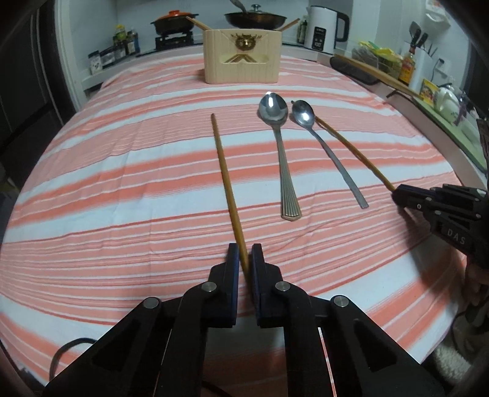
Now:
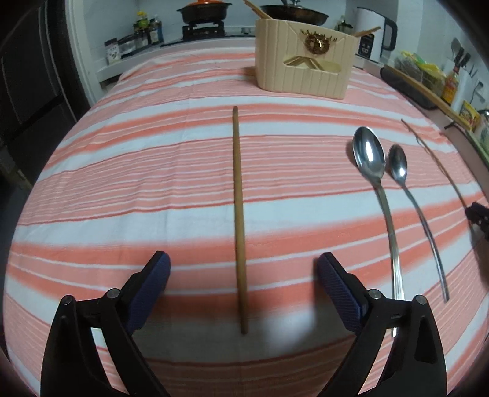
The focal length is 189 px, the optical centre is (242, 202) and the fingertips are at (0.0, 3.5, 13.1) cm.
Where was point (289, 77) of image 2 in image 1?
[227, 71]
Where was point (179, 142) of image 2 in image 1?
[142, 120]
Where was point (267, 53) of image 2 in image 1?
[208, 56]
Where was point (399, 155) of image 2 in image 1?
[303, 106]
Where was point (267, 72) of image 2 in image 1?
[209, 70]
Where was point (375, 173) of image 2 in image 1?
[273, 118]
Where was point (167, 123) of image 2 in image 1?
[135, 112]
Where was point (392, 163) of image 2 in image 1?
[295, 112]
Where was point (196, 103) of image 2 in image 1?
[156, 97]
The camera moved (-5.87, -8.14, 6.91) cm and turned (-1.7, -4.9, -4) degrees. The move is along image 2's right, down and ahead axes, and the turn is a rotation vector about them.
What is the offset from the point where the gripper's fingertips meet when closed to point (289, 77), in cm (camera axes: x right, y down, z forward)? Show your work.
In image 1: (227, 71)
Lens distortion: too large to triangulate
Depth ≈ 23.9 cm
Right of the camera ≈ 7.3 cm
Down from the camera ≈ -19.2 cm
Offset = (right, down, depth) - fingertips = (7.3, -19.2, 23.9) - (0.0, 3.5, 13.1) = (7.3, -22.7, 10.8) cm
Between the fingers? no
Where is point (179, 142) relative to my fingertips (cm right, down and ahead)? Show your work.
In image 1: (142, 120)
Lens distortion: too large to triangulate
Depth ≈ 18.2 cm
Right of the camera ≈ -6.6 cm
Down from the camera ≈ -6.2 cm
Offset = (right, down, depth) - fingertips = (-6.6, -6.2, 18.2) - (0.0, 3.5, 13.1) = (-6.6, -9.7, 5.1) cm
Between the fingers? no
